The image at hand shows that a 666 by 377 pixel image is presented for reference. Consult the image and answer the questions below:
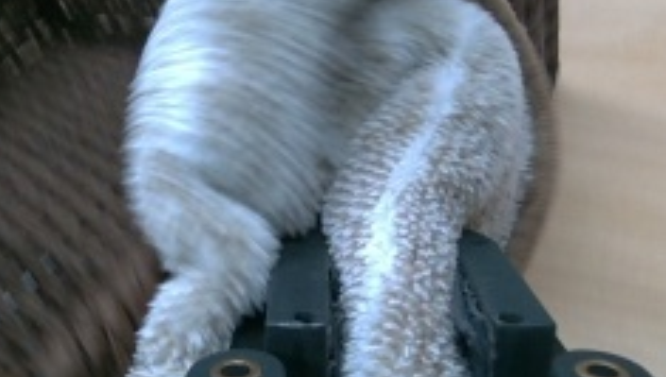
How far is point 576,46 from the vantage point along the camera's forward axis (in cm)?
31.9

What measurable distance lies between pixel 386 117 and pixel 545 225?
0.14 meters

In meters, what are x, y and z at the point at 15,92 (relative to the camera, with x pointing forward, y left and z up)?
(0.415, 0.213, 0.064)

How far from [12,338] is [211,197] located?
201mm

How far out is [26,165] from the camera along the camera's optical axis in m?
0.35

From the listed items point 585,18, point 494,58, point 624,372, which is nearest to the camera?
point 624,372

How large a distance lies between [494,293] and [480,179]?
0.104 ft

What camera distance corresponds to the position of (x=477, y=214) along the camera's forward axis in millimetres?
112

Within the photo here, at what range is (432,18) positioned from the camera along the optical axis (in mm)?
127

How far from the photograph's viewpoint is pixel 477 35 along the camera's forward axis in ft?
0.42

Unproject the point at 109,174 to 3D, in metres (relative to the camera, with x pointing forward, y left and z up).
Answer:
(0.322, 0.117, 0.007)

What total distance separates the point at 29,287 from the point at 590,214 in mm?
239

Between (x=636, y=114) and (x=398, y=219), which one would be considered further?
(x=636, y=114)

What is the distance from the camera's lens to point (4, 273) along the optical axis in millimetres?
282

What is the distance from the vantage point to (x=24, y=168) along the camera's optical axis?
1.133 feet

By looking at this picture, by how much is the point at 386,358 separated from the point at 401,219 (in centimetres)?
2.3

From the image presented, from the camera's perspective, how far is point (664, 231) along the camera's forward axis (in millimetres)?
220

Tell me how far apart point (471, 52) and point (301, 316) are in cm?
7.0

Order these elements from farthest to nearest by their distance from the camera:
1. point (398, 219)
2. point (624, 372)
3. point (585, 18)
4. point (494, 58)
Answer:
1. point (585, 18)
2. point (494, 58)
3. point (398, 219)
4. point (624, 372)

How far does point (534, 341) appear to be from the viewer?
0.250 ft

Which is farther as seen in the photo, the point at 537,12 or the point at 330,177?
the point at 537,12

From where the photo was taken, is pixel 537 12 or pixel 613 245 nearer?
pixel 613 245

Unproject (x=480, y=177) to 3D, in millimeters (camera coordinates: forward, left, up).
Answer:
(110, -26, 2)
